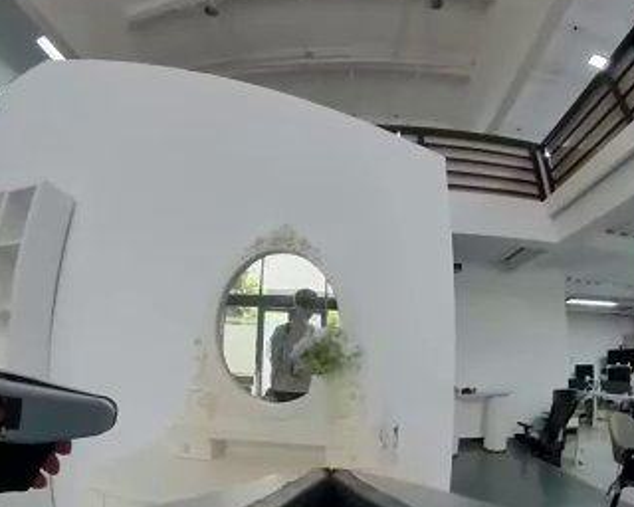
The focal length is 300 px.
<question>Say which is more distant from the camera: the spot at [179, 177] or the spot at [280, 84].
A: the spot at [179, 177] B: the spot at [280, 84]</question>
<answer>B</answer>
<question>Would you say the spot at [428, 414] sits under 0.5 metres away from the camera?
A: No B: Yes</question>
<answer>A</answer>
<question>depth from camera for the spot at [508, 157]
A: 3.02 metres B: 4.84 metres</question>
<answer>A</answer>
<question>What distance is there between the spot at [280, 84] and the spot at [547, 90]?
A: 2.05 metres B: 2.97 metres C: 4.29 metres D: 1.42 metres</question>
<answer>C</answer>
